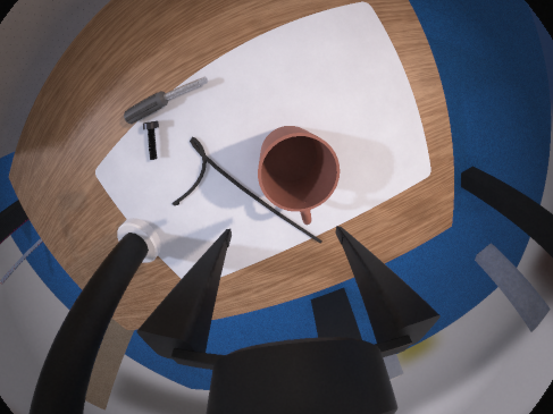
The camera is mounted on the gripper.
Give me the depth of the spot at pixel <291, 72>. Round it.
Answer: 9 in
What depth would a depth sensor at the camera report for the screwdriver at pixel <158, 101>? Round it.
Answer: 8 in
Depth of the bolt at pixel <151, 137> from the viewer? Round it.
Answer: 9 in
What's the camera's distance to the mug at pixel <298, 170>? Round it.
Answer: 11 in
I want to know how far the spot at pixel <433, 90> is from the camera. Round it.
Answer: 9 in
